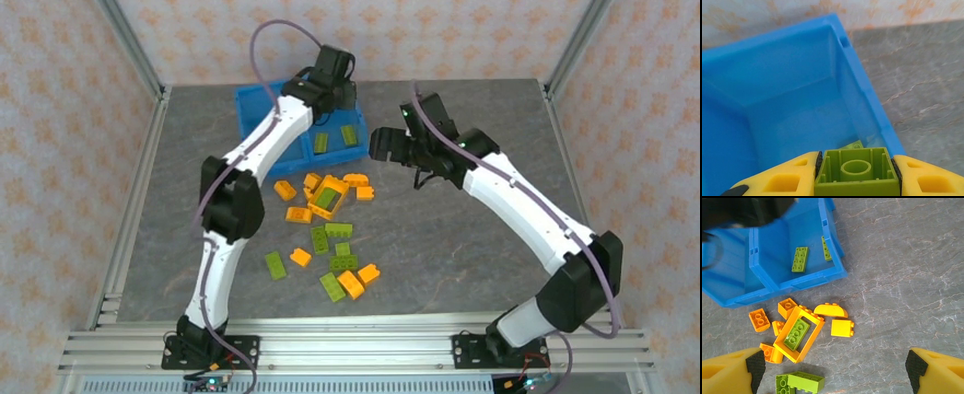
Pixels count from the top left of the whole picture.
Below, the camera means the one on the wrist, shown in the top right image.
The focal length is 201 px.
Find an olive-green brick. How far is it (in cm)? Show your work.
Pixel: (856, 187)
Opposite edges: (815, 179), (898, 179)
Apparent span = 898 - 815 = 83 px
Real span ≈ 2.8 cm
Depth = focal length * real span / apparent span = 201 * 2.8 / 83 = 6.8 cm
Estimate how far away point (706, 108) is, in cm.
17.7
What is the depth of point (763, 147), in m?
0.250
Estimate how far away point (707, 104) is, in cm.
18.2
